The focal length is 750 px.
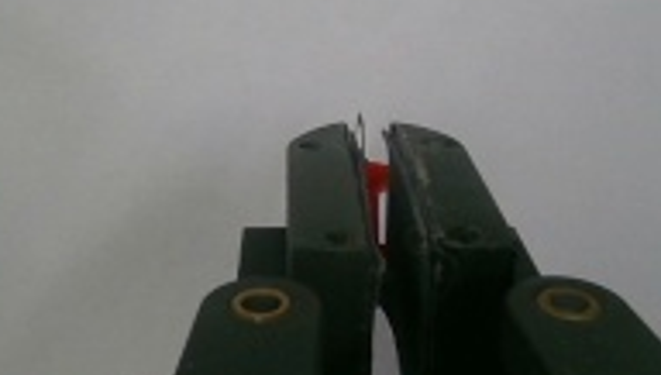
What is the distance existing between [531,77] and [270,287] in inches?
3.23

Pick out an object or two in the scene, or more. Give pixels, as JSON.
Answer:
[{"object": "small red pushpin", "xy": [376, 184]}]

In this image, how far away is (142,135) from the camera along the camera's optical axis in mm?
125

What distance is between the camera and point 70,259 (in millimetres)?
118

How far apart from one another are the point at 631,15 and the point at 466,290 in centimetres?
8.9

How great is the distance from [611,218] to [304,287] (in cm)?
7.8

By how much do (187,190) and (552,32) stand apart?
0.074 metres

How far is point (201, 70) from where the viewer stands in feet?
0.425

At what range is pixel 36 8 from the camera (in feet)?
0.420

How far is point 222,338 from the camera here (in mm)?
68

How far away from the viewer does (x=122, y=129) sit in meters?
0.125

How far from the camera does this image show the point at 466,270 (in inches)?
3.11

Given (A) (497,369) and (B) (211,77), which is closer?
(A) (497,369)

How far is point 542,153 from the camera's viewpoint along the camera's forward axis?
13.5 cm

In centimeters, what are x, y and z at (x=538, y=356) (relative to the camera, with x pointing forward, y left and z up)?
(6.7, -1.8, -1.5)

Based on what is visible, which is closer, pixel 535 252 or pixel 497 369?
pixel 497 369

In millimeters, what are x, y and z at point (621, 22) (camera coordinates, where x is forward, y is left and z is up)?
(144, -55, 31)
